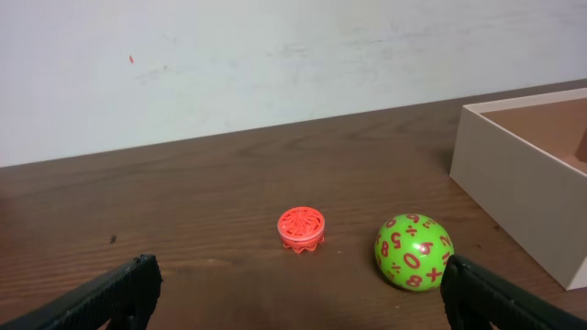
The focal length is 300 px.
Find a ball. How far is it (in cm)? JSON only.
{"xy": [415, 248], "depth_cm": 23.5}
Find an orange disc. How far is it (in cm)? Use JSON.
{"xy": [300, 224], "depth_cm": 32.2}
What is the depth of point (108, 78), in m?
0.525
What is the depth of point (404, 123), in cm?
55.6
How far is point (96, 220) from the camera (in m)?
0.406
